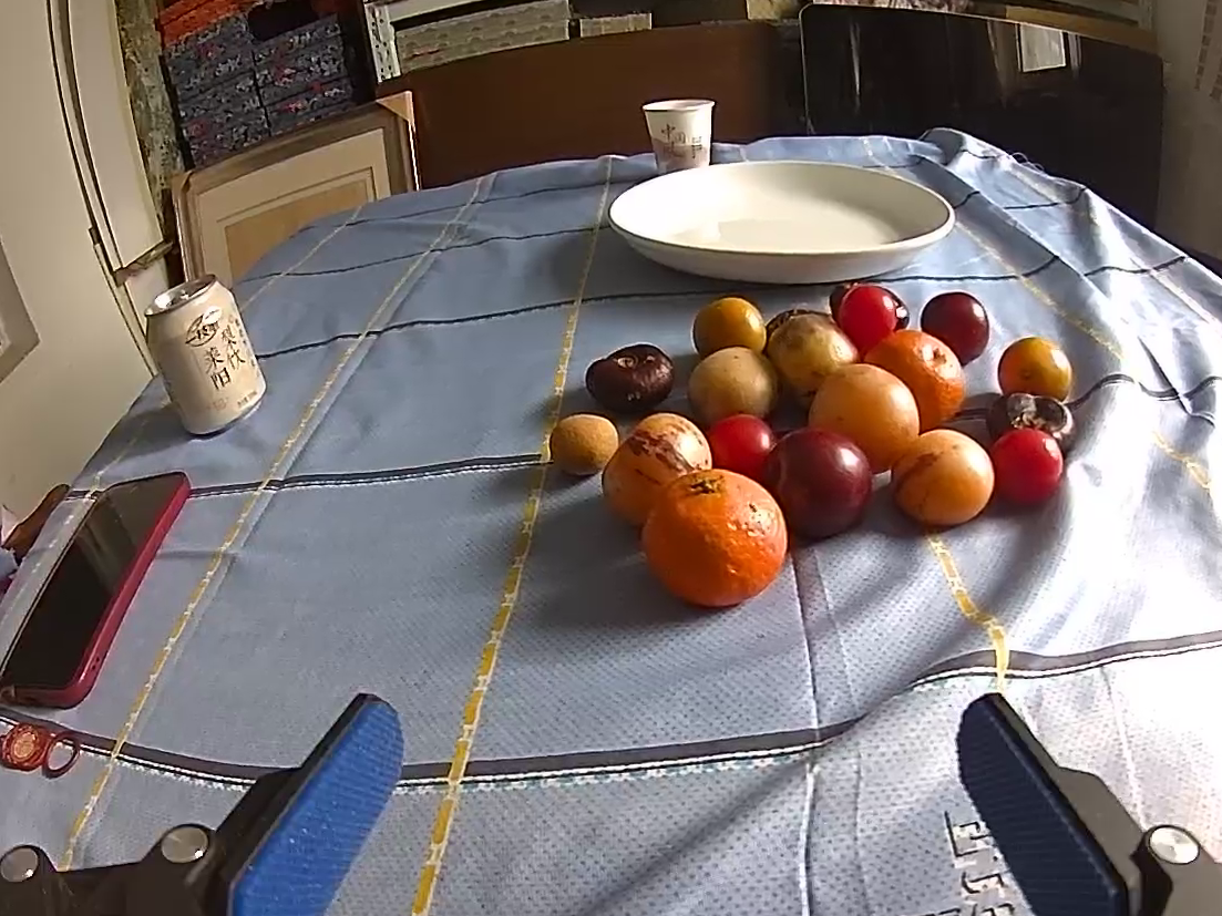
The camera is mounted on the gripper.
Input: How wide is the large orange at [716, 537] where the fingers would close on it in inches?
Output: Just about 1.8 in.
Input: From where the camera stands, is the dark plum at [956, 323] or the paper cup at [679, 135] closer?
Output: The dark plum is in front.
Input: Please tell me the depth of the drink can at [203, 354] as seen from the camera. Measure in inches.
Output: Somewhere near 12.9 in.
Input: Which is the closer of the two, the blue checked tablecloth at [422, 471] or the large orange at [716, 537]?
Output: The large orange is the nearer one.
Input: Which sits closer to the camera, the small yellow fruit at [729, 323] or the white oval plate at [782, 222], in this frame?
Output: The closer one is the small yellow fruit.
